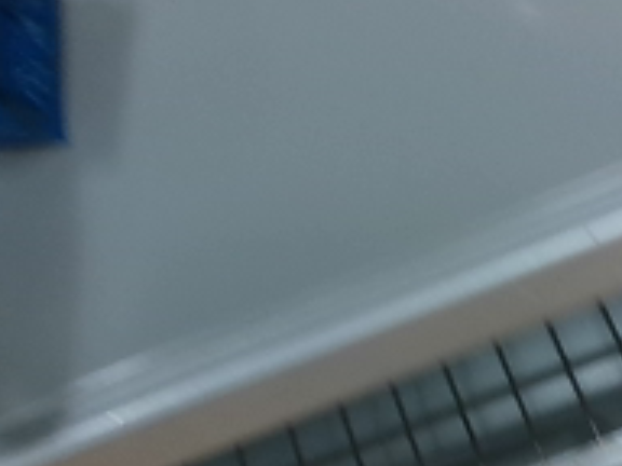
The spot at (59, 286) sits 23.0 cm from the camera.
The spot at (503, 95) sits 21.8 cm from the camera.
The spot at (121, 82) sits 24.3 cm from the camera.
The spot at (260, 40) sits 23.7 cm from the camera.
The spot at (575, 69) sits 21.5 cm from the camera.
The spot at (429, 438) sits 37.0 cm from the camera.
